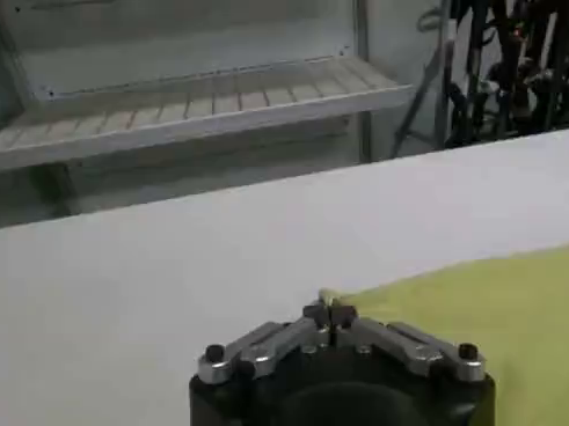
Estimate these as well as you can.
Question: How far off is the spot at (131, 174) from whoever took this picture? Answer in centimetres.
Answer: 115cm

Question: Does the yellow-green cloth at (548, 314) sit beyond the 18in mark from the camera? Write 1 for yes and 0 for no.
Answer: 0

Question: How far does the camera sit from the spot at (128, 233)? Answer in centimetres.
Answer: 33cm

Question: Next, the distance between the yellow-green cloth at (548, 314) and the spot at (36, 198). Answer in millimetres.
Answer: 1257mm

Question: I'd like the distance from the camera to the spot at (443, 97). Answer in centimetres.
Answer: 71cm

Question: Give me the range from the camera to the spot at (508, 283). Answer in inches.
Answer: 9in

